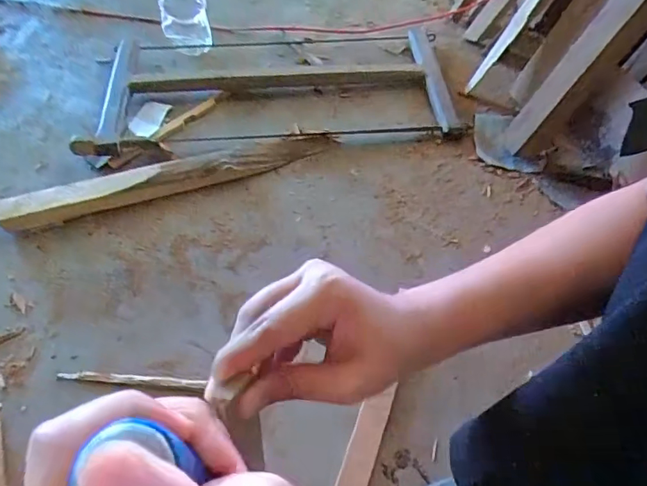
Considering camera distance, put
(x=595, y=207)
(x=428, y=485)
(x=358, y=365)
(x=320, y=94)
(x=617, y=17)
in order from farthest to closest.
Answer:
(x=320, y=94), (x=617, y=17), (x=428, y=485), (x=595, y=207), (x=358, y=365)

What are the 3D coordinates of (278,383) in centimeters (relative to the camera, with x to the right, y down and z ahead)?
(-2.4, 7.3, 25.0)

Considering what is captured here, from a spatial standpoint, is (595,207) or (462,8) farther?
(462,8)

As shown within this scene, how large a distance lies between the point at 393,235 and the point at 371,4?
64.9 centimetres

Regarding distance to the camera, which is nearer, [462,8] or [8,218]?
[8,218]

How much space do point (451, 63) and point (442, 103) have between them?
11.6cm

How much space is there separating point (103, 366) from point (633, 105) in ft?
2.583

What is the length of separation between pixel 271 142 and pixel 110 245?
29.1cm

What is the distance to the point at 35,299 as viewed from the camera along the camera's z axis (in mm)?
609

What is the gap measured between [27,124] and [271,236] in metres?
0.446

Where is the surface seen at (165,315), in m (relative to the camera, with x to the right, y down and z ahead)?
(-0.201, 0.092, 0.613)

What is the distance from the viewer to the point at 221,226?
0.693 meters

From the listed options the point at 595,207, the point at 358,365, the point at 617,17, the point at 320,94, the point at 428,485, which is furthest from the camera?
the point at 320,94

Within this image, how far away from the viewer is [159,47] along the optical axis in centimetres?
90.0

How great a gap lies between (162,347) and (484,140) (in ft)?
1.912

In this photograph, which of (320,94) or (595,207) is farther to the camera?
(320,94)

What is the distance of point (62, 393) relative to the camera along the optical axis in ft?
1.789

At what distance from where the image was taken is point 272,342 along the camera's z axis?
0.243 m

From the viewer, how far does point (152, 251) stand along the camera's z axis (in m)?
0.655

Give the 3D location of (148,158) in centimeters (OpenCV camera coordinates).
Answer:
(-27.3, -13.3, 75.4)

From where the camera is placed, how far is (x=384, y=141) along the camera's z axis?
797 mm

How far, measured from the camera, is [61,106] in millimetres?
818

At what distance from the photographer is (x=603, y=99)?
0.718 meters
